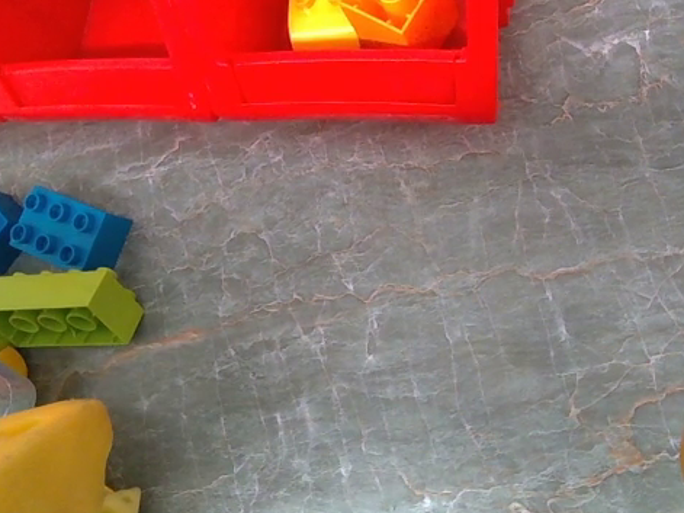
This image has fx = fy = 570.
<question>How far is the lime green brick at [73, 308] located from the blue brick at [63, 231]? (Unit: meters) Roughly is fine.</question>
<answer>0.04 m.</answer>
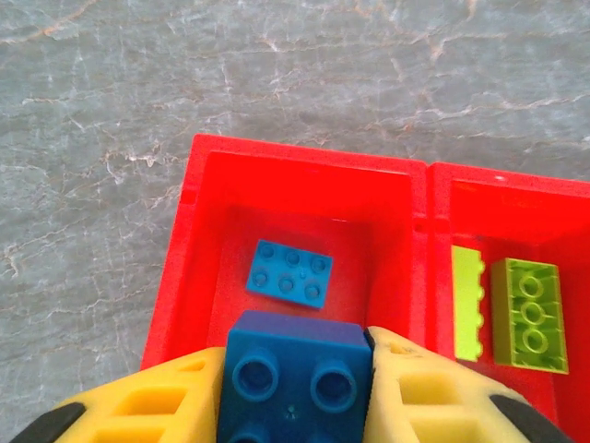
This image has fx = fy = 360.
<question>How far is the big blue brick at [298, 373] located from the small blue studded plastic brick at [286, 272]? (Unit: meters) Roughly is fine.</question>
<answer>0.14 m.</answer>
